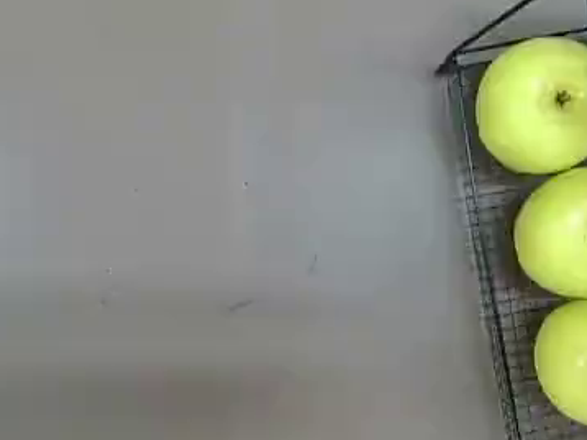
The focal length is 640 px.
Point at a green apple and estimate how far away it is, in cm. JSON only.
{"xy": [538, 105], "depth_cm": 48.8}
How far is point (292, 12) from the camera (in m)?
0.582
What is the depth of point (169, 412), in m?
0.599
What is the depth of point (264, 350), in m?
0.597
